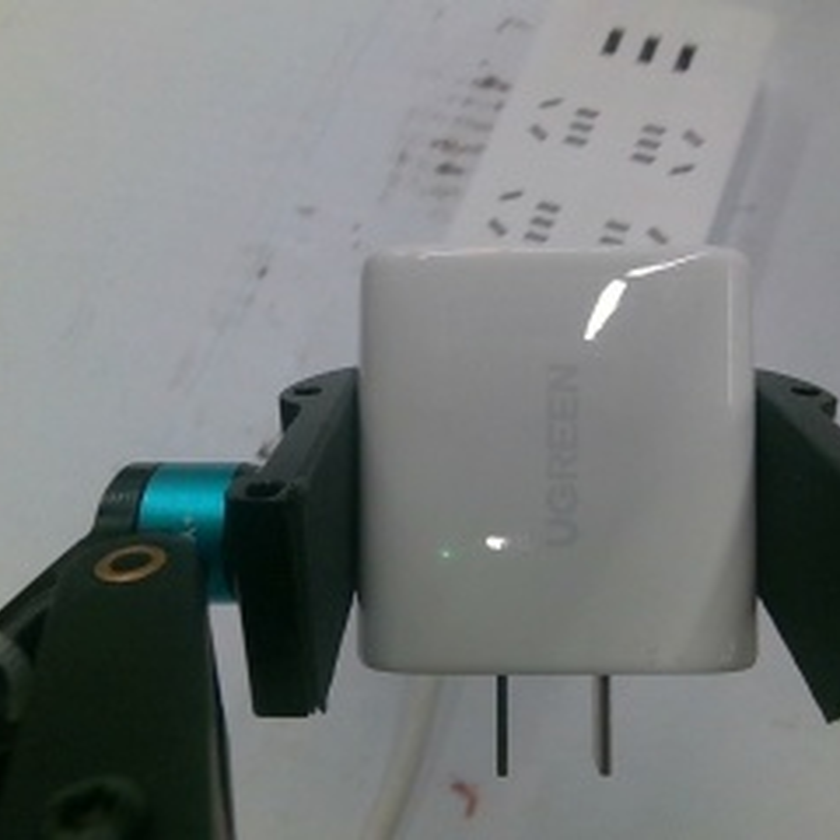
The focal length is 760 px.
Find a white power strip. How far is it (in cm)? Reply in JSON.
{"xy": [617, 141], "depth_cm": 27.3}
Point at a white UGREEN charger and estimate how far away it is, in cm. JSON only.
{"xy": [558, 358], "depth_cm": 9.2}
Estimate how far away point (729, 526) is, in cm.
9.2
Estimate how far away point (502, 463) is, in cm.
9.2
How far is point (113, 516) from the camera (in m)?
0.084
